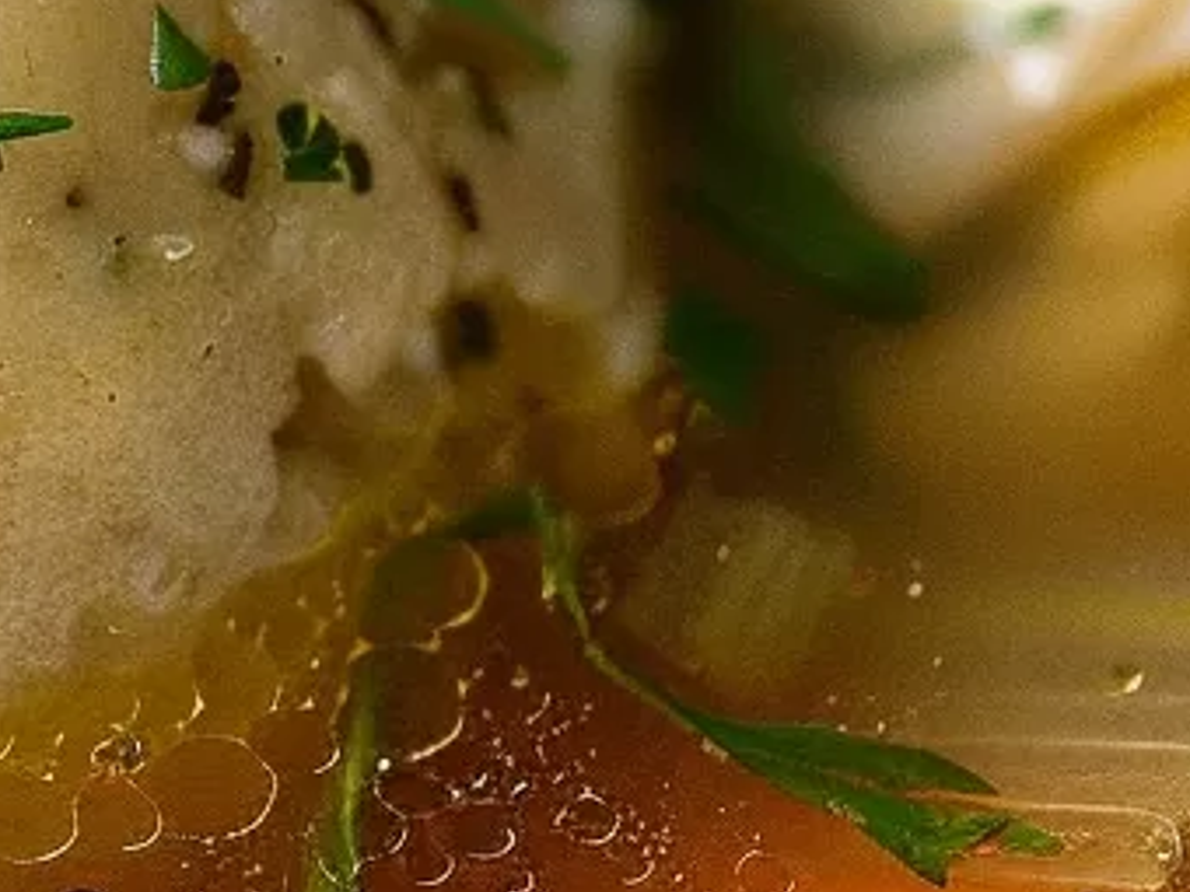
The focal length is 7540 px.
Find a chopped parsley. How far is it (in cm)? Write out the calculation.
Pixel: (775, 746)
Edge pixels: (449, 522), (1051, 855)
Size in the image = √((1051 - 449)² + (855 - 522)²) = 688 px
Actual size ≈ 1.6 cm
Depth = focal length · actual size / size in the image = 7540 · 1.6 / 688 = 17.5 cm
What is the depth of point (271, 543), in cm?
17.0
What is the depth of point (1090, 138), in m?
0.186
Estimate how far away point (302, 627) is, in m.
0.171
